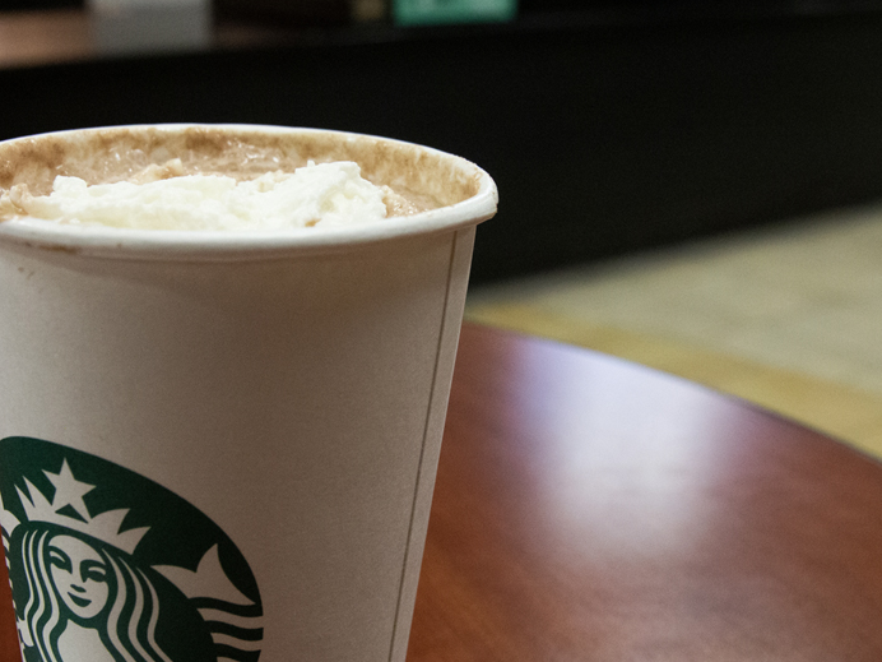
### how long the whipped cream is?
6.6 cm

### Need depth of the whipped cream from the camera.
27.5 cm

